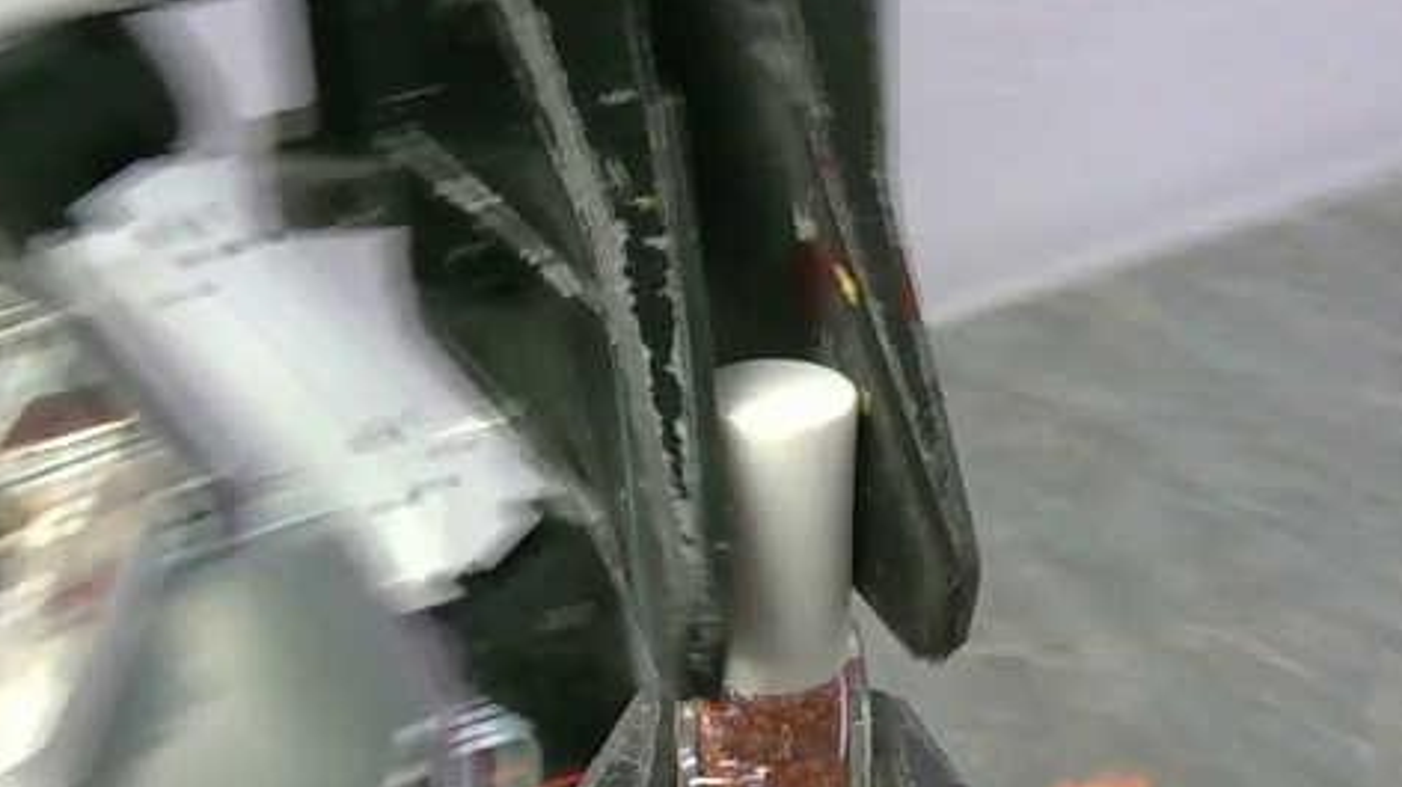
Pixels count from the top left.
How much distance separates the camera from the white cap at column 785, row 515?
11.0 cm
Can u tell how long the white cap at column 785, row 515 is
3.3 cm
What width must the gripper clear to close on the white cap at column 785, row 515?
1.2 cm
